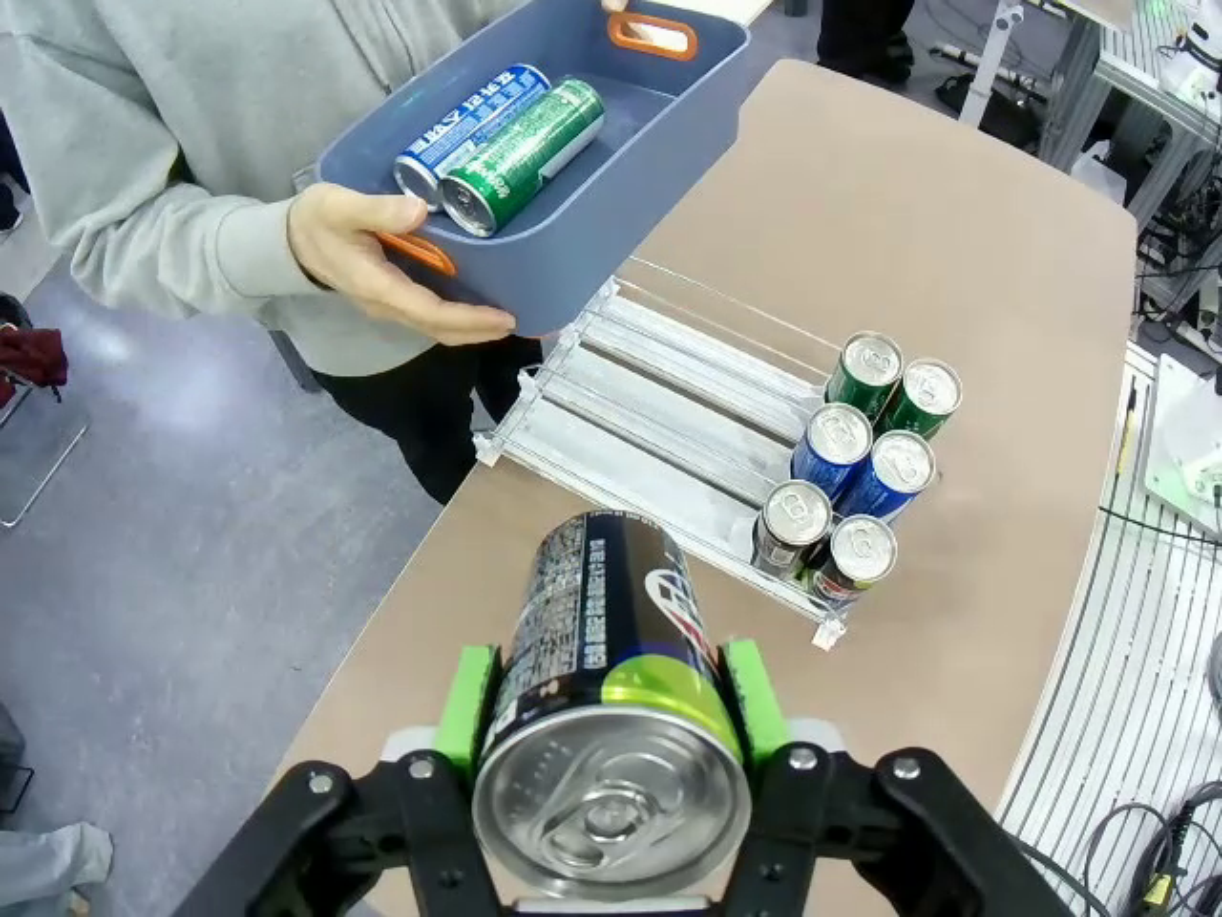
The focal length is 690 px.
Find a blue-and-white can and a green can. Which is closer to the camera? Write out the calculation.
Blue-and-white can: pixel (837, 438), depth ≈ 50.1 cm
Green can: pixel (485, 191), depth ≈ 42.6 cm
Depths: 42.6 < 50.1
Closer to the camera: green can
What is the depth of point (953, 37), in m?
2.29
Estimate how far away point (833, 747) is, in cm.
11.2
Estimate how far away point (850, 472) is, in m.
0.51
